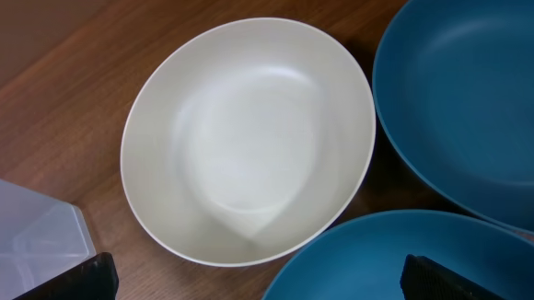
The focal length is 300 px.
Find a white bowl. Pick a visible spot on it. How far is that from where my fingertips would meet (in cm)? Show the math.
Where the fingertips would meet: pixel (266, 268), depth ≈ 9.5 cm
White bowl: pixel (249, 129), depth ≈ 27.7 cm
Forward = object depth − fingertip depth = 27.7 − 9.5 = 18.2 cm
Right of the fingertips ≈ -1.6 cm
Down from the fingertips ≈ -6.2 cm
Straight-line distance = √(forward² + right² + down²) = √(18.2² + (-1.6)² + (-6.2)²) = 19.3 cm
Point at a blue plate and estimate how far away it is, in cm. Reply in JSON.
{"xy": [469, 76], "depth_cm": 24.1}
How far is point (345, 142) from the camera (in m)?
0.231
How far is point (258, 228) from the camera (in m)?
0.242
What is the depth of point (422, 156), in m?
0.213
